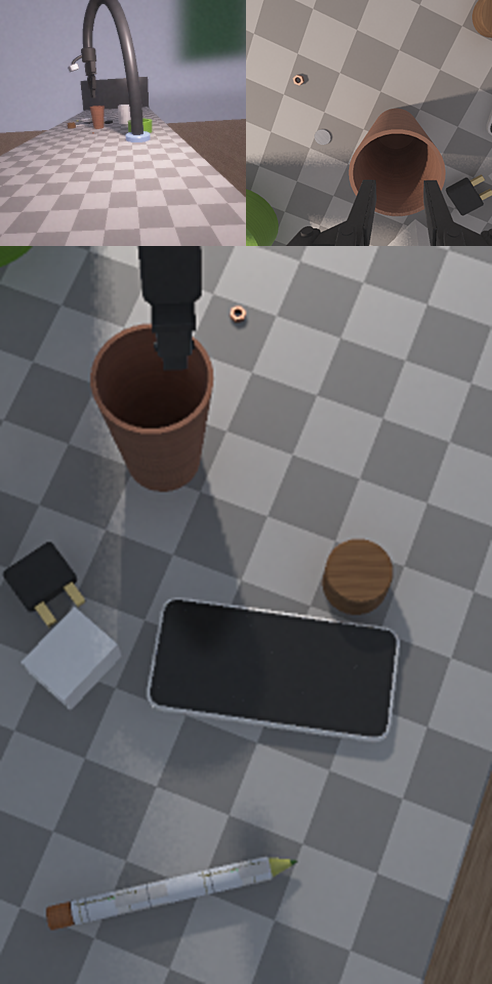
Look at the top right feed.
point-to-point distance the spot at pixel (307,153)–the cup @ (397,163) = 110 millimetres
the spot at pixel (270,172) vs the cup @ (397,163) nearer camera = the cup @ (397,163)
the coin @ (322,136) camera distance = 298 millimetres
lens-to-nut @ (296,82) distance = 281 millimetres
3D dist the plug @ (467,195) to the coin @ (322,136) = 179 millimetres
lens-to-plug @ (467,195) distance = 289 millimetres
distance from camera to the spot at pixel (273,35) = 273 millimetres
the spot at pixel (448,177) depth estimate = 300 millimetres
